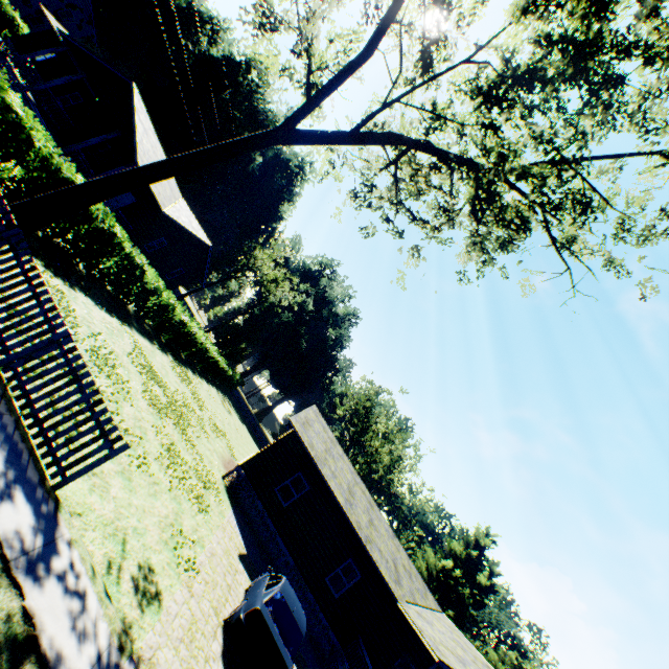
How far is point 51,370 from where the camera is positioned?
6.19 metres

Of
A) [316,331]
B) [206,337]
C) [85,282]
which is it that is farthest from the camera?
[316,331]

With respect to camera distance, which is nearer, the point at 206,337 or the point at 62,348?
the point at 62,348

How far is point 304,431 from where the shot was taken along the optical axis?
18.5 m

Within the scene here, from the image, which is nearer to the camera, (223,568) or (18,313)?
(18,313)

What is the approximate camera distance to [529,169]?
11570 mm

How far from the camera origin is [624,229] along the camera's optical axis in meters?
13.3

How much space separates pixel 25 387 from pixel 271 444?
1339 centimetres

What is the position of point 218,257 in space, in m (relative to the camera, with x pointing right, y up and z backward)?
(-23.78, 15.82, -68.88)

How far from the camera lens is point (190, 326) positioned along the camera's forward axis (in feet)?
81.5

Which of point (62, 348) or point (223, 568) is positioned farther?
point (223, 568)

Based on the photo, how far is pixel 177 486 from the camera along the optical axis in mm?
11023

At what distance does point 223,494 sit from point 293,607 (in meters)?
7.70

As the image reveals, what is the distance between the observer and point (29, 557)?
4484mm

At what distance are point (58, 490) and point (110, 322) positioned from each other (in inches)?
397

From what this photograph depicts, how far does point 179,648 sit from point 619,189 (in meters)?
17.3

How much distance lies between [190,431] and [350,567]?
15.3m

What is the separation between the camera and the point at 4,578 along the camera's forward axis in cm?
402

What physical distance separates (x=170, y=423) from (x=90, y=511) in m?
8.35

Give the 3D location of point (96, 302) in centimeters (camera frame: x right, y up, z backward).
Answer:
(-989, 133, -1391)

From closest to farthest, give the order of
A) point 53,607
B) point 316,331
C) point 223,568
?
point 53,607
point 223,568
point 316,331

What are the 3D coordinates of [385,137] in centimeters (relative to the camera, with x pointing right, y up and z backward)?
(179, 697, -1184)

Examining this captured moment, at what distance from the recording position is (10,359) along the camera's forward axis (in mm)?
6145
